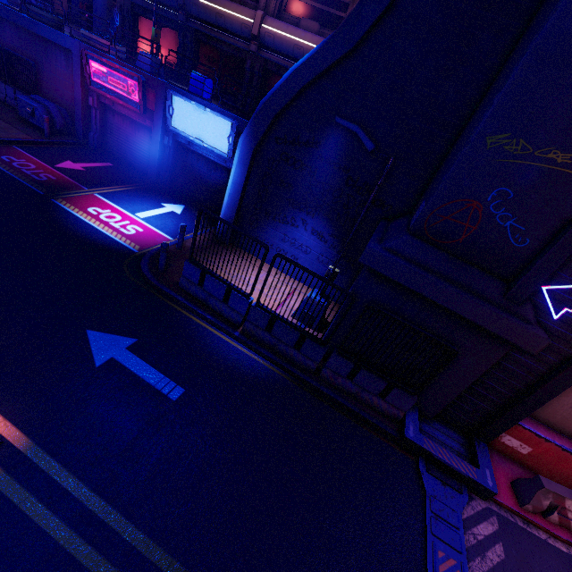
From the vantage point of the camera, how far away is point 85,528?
4.44m

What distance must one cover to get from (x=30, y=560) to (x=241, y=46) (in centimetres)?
2122

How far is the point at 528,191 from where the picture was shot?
593cm

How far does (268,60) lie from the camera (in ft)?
53.9

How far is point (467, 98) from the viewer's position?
7.96m

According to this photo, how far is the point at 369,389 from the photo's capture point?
800 cm

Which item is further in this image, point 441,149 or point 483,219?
point 441,149

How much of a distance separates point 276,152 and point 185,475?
10109 millimetres

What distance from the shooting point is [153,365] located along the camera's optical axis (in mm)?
7043

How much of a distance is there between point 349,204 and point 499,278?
5275 mm

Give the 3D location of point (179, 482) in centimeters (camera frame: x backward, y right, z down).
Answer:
(-534, -199, 366)

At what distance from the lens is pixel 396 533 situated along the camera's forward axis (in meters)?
5.95

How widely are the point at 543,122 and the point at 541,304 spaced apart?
3827 mm

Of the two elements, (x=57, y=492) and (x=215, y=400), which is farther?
(x=215, y=400)

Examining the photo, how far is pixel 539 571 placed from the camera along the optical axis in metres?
6.36

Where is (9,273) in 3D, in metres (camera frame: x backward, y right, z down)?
(-7.71, -7.45, -0.35)

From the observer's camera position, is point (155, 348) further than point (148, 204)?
No

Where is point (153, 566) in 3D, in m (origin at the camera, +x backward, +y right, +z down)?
(-4.38, -2.03, 4.29)

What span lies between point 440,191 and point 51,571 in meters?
9.51

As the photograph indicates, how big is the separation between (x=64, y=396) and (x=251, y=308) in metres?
4.61

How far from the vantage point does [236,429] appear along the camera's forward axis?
650 cm

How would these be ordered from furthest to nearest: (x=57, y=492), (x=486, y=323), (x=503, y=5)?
(x=503, y=5) > (x=486, y=323) > (x=57, y=492)

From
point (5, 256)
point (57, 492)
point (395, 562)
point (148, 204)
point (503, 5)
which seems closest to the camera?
point (57, 492)
